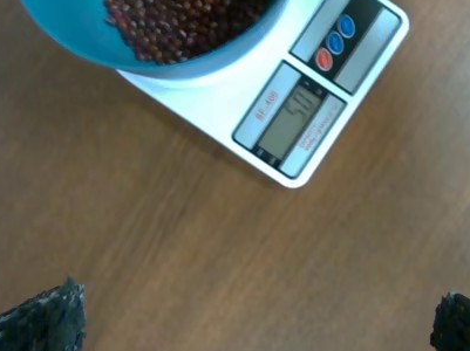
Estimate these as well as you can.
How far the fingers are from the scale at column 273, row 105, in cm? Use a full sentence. Distance from the claw tips to the scale at column 273, row 105 is estimated at 19.5cm.
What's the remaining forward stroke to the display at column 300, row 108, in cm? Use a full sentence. Along the tool axis, the display at column 300, row 108 sits beyond the tool tip by 19.5cm.
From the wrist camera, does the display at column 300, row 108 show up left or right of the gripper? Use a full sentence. Relative to my fingers, the display at column 300, row 108 is on my right.
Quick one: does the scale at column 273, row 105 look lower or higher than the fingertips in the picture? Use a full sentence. The scale at column 273, row 105 is higher in the picture.
